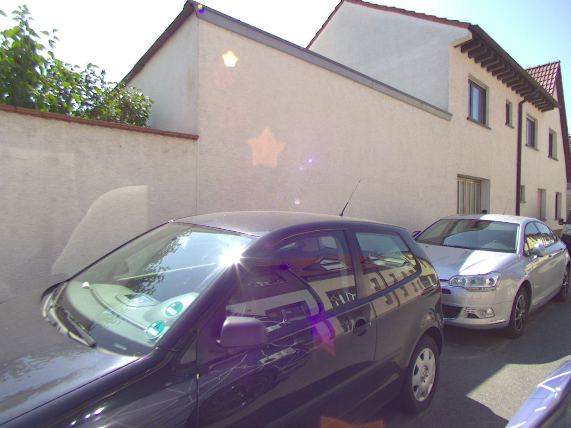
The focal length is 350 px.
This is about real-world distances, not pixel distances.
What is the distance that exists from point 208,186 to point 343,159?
2.88 metres

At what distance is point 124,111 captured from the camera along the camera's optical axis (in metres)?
4.32

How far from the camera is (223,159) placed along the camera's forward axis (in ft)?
15.5

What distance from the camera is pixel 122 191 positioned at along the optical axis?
3.80m

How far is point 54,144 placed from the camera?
11.0 ft

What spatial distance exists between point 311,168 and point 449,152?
17.3 feet

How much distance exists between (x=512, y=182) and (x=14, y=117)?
14.6 meters

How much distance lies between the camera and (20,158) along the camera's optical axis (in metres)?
3.17

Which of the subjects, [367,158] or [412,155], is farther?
[412,155]

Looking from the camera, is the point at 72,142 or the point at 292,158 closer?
the point at 72,142

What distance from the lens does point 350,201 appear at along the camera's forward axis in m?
6.64

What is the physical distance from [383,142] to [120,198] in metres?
5.31

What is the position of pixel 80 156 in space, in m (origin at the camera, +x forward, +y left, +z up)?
(3.51, 2.11, 0.57)

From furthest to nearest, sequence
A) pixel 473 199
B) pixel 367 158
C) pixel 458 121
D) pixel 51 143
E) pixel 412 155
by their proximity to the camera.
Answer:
pixel 473 199 → pixel 458 121 → pixel 412 155 → pixel 367 158 → pixel 51 143

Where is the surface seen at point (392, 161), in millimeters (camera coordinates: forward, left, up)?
(7575, -2236, 1054)

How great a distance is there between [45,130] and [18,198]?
68 cm

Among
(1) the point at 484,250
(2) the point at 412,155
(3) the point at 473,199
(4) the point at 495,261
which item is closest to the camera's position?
(4) the point at 495,261

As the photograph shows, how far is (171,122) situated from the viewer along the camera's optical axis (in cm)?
499

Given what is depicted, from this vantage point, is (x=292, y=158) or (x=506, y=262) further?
(x=292, y=158)

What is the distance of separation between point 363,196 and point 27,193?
5.40 meters

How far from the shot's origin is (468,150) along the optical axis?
10388mm

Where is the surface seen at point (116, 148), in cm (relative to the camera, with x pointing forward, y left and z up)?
(376, 185, 68)

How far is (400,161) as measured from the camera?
7798mm
